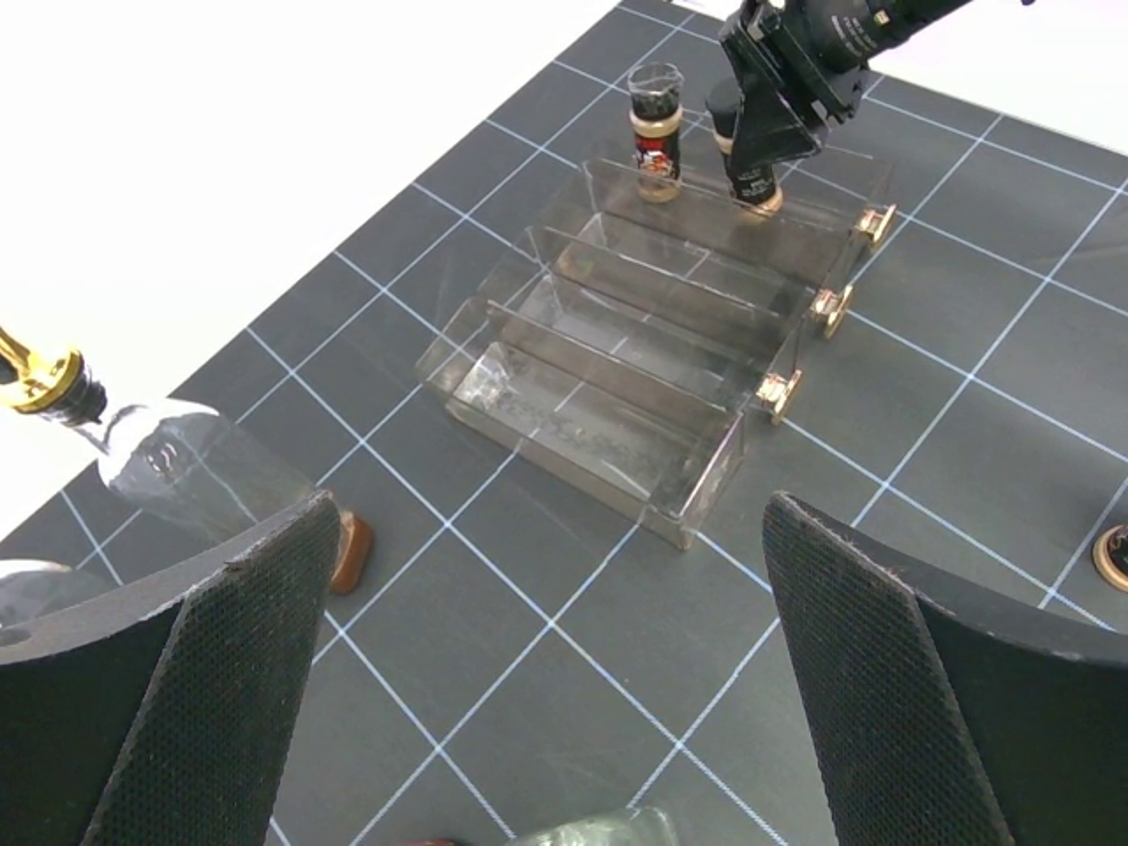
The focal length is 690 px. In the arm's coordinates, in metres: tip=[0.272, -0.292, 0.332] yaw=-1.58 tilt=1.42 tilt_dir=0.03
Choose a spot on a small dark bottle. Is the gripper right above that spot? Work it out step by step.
Small dark bottle: pixel (753, 185)
Going straight down, the gripper lands at: (667, 719)
Offset right in the picture ≈ 0.101 m
Offset up in the picture ≈ 0.363 m
Picture right, in the arm's axes = (cos(yaw), sin(yaw)) = (cos(-1.58), sin(-1.58)) = (-0.009, -1.000)
Picture up, in the arm's axes = (-sin(yaw), cos(yaw)) = (1.000, -0.009)
Move = offset right × picture right + offset up × picture up = 0.101 × (-0.009, -1.000) + 0.363 × (1.000, -0.009) = (0.362, -0.104) m
Target = tip + move = (0.272, -0.292) + (0.362, -0.104) = (0.634, -0.396) m
Distance to move = √(0.362² + (-0.104)²) = 0.377 m
Lined up (within 0.02 m)? 0.377 ≥ 0.02, so no
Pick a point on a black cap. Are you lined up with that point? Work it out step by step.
Black cap: pixel (723, 101)
Going straight down, the gripper lands at: (667, 719)
Offset right in the picture ≈ 0.081 m
Offset up in the picture ≈ 0.383 m
Picture right, in the arm's axes = (cos(yaw), sin(yaw)) = (cos(-1.58), sin(-1.58)) = (-0.009, -1.000)
Picture up, in the arm's axes = (-sin(yaw), cos(yaw)) = (1.000, -0.009)
Move = offset right × picture right + offset up × picture up = 0.081 × (-0.009, -1.000) + 0.383 × (1.000, -0.009) = (0.382, -0.084) m
Target = tip + move = (0.272, -0.292) + (0.382, -0.084) = (0.654, -0.376) m
Distance to move = √(0.382² + (-0.084)²) = 0.391 m
Lined up (within 0.02 m)? 0.391 ≥ 0.02, so no
